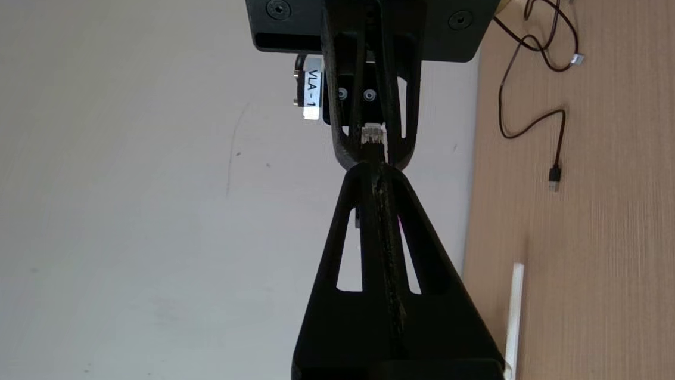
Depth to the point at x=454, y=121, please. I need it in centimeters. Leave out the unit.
64.0

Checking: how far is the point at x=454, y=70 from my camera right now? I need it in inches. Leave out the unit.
26.2

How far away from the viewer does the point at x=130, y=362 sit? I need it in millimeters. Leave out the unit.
495

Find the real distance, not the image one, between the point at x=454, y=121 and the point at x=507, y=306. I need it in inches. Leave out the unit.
12.1

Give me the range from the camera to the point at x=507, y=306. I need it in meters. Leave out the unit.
0.472

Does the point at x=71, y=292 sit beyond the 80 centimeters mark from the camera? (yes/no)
No

